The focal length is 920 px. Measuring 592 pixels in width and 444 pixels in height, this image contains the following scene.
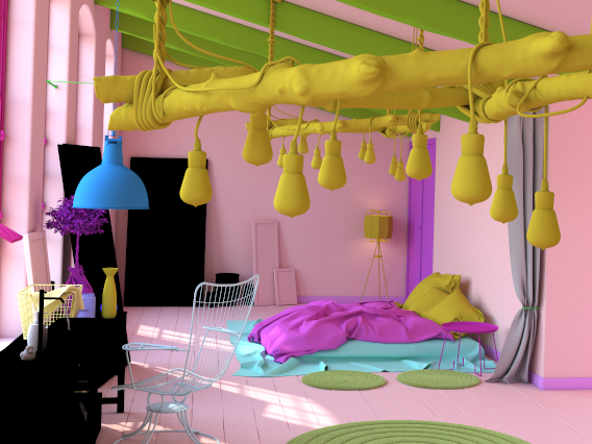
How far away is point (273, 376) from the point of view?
9.17 meters

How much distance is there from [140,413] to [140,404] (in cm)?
29

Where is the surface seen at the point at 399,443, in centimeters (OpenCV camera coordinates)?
(75, 159, 671)

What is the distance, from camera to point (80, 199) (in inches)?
254

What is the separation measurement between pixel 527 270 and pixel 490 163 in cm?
204

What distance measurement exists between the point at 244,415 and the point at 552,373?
3035 millimetres

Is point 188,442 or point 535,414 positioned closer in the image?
point 188,442

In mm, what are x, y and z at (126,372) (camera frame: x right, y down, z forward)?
(-1636, 1457, 9268)

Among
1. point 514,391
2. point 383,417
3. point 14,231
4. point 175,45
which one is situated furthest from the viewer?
point 175,45

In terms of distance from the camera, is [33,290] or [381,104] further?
[33,290]

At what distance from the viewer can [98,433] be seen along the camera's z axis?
23.3 ft

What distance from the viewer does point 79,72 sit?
10.8 meters

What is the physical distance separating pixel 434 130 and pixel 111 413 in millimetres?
6771

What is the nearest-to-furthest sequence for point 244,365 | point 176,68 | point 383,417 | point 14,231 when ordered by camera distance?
point 14,231
point 383,417
point 244,365
point 176,68

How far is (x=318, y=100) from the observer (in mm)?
2431

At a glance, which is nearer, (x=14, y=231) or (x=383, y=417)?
(x=14, y=231)

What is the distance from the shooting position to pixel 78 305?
21.5 feet

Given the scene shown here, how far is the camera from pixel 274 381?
8.94 metres

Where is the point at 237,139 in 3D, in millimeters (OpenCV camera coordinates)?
(-902, -1280, 14313)

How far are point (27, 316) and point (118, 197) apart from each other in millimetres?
1078

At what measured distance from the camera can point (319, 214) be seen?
1449cm

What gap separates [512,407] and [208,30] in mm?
5380

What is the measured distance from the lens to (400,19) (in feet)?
22.1
